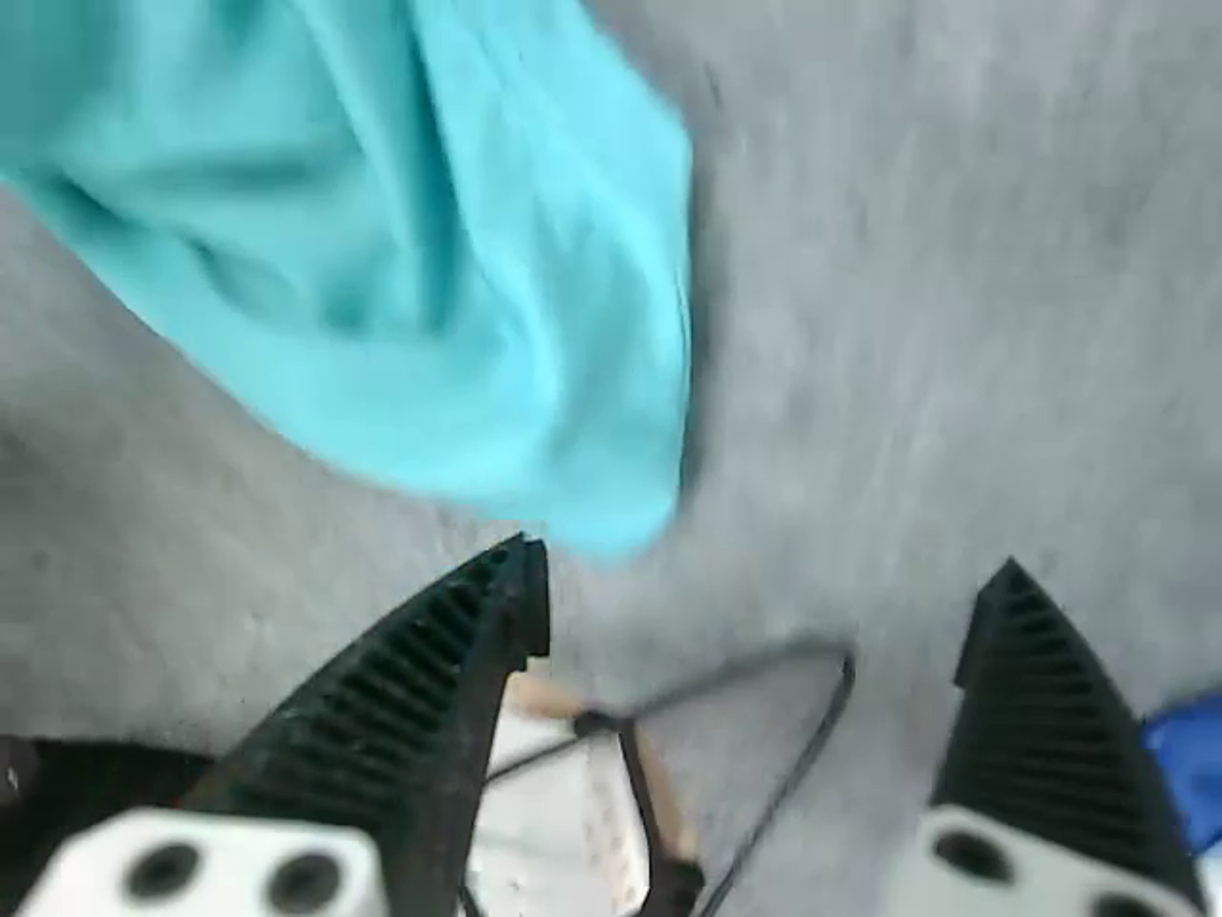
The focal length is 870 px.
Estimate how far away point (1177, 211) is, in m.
0.20
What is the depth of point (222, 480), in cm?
23.5
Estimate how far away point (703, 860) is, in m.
0.28
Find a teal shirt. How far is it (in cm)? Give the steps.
Pixel: (422, 251)
Edge pixels: (98, 277), (690, 277)
Size in pixels = 690 − 98 = 592 px
Real size ≈ 14.5 cm
Distance = focal length × real size / size in pixels = 870 × 14.5 / 592 = 21.3 cm
